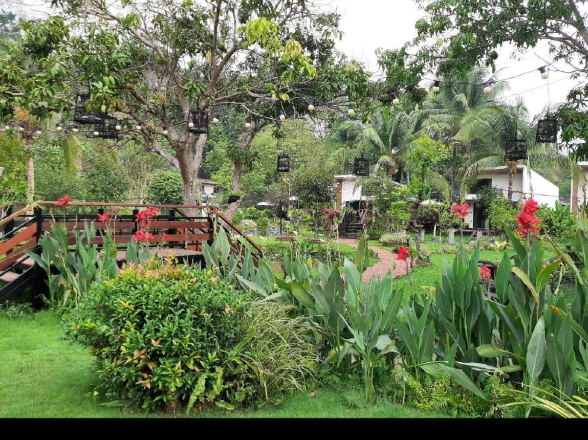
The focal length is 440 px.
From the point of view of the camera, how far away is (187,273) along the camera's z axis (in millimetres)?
2070

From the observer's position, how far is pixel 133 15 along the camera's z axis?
15.0 feet

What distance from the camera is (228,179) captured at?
1323 centimetres

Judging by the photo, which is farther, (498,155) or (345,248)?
(498,155)

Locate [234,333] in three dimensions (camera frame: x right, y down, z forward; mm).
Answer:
(-260, 497, 1943)

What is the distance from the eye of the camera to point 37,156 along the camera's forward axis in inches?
284

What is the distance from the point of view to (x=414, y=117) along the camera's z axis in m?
13.8

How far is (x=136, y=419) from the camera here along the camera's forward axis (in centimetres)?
74

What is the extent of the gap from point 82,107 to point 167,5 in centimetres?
156

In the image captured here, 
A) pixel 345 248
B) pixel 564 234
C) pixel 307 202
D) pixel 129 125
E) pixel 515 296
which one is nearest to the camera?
pixel 515 296

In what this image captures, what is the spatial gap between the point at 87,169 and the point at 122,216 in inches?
239

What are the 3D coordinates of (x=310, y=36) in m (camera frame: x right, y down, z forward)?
(0.21, -2.31, 5.56)

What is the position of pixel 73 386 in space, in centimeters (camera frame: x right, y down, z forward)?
(-103, 78, 207)

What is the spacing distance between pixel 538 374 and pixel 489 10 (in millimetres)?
3756

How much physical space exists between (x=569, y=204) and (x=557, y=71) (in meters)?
9.72

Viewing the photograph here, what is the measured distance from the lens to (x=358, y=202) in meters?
15.0

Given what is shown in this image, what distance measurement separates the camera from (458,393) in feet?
5.82

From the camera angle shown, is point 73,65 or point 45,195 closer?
point 73,65

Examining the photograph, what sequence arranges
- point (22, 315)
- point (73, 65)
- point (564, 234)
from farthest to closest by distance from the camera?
point (564, 234), point (73, 65), point (22, 315)

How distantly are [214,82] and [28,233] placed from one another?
2.71m

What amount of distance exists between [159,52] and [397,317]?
14.3 ft

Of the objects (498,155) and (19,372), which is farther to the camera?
(498,155)

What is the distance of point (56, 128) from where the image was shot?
6.05m
